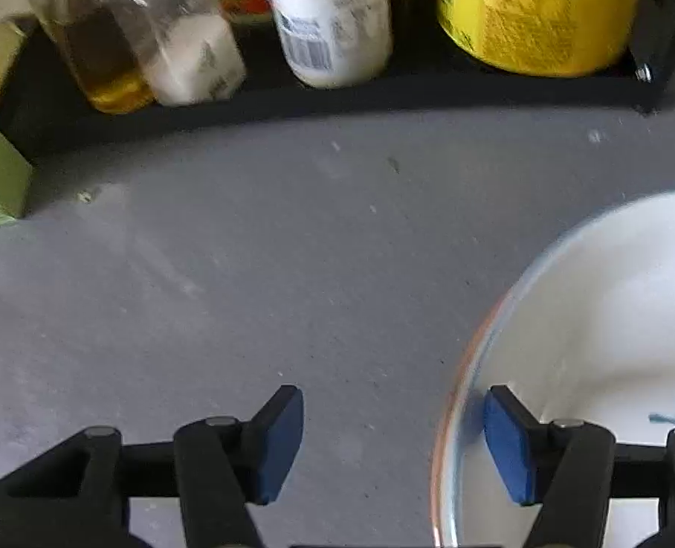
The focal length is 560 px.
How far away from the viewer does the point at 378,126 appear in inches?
10.16

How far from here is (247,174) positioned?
25.7cm

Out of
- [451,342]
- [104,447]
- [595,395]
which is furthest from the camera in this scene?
[451,342]

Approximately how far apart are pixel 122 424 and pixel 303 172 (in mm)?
139

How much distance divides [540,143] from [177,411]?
201 millimetres

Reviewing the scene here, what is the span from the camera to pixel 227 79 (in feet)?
0.846

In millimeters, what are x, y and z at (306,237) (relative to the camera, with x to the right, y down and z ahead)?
(-13, -16, 239)

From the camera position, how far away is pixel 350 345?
21.7 centimetres

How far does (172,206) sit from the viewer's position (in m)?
0.257

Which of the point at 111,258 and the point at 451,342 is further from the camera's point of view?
the point at 111,258

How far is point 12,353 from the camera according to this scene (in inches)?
9.40

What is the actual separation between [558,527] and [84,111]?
30.9 cm

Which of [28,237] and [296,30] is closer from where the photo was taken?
[296,30]

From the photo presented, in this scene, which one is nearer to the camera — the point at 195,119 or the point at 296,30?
the point at 296,30

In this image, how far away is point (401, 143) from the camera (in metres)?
0.252

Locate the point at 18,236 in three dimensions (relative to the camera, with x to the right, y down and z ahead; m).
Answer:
(-0.176, -0.019, 0.266)

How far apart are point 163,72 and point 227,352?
0.444 feet

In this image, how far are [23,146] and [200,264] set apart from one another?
14.3 cm

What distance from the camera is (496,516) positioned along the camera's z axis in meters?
0.160

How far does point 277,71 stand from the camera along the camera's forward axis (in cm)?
26.9

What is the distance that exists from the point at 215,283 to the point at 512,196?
0.136 metres

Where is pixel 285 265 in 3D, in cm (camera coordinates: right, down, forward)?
(-2.2, -0.4, 23.5)

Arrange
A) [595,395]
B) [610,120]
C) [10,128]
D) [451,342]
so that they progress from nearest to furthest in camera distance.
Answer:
[595,395], [451,342], [610,120], [10,128]
